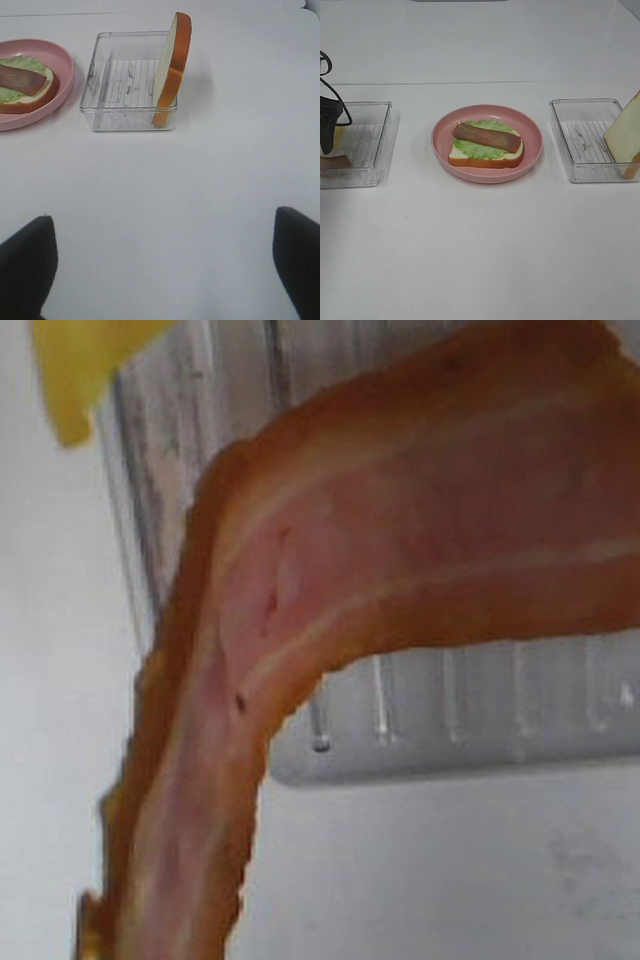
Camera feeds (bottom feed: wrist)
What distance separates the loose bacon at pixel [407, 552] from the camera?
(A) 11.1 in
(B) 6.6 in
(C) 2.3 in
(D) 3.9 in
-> (B)
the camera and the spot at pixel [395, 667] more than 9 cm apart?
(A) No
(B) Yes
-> (B)
